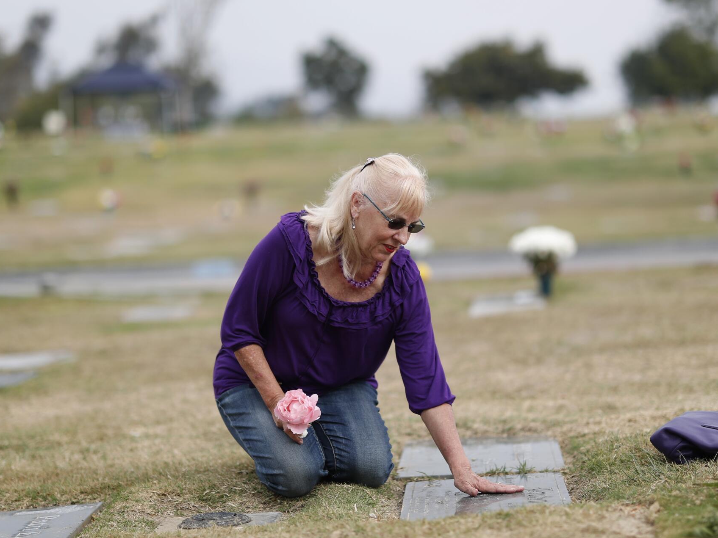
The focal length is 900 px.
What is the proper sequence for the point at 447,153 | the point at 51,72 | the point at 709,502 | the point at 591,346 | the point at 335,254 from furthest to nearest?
the point at 51,72
the point at 447,153
the point at 591,346
the point at 335,254
the point at 709,502

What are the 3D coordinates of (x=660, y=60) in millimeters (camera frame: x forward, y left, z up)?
(55398, -18595, 12850)

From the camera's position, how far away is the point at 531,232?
34.6ft

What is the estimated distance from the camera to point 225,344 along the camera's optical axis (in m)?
3.87

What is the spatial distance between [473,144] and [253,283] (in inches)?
1391

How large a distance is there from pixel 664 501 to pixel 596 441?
3.35ft

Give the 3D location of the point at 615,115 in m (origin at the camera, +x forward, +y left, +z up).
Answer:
(48.89, -13.93, 8.34)

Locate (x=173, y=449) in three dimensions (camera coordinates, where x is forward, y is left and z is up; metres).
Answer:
(4.83, 0.99, -0.96)

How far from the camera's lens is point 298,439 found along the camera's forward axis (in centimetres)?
388

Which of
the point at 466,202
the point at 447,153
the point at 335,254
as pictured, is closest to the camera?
the point at 335,254

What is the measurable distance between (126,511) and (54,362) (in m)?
4.87

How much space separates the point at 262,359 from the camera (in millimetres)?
3820

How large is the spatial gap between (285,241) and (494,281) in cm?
965

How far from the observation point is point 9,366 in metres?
8.21

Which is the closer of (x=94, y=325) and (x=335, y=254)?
(x=335, y=254)

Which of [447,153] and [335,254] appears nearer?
[335,254]

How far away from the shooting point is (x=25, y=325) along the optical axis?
10882 millimetres

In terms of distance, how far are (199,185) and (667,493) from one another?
1197 inches

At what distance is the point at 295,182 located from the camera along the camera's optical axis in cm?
3188

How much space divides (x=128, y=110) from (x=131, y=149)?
982 centimetres

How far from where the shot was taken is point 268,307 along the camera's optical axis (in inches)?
152

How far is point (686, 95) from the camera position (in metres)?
56.6

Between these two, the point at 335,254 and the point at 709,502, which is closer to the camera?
the point at 709,502
